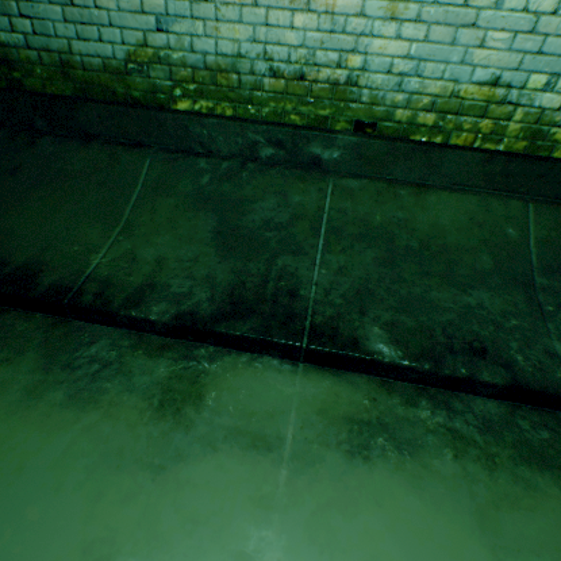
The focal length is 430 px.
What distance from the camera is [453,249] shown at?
2688 mm

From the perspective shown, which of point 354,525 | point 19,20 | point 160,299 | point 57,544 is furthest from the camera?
point 19,20

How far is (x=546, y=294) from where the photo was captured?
2.54 m

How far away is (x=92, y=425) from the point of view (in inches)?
69.6

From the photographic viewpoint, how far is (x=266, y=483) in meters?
1.65

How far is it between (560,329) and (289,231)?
5.14ft

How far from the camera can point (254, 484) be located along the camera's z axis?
1.64m

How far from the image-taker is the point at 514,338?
7.48ft

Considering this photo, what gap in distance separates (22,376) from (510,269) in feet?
8.80

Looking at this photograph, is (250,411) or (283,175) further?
(283,175)

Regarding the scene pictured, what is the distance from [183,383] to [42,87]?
8.15 feet

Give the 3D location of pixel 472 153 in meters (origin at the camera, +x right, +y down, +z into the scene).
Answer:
(1.20, -0.79, 2.81)

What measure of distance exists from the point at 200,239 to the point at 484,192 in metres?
1.86

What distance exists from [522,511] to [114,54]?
11.0 ft

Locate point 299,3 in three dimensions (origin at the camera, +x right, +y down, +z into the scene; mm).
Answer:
(101, -1599, 2562)

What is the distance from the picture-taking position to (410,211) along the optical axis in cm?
281

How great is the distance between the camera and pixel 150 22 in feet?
8.94

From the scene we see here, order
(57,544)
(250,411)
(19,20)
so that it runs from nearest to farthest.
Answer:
(57,544) → (250,411) → (19,20)

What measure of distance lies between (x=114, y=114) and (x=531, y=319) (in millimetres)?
2914

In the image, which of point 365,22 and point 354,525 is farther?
point 365,22

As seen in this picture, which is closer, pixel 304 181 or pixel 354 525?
pixel 354 525

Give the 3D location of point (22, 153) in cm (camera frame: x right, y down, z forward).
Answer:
(-183, -89, 299)

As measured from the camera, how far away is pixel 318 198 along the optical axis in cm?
285
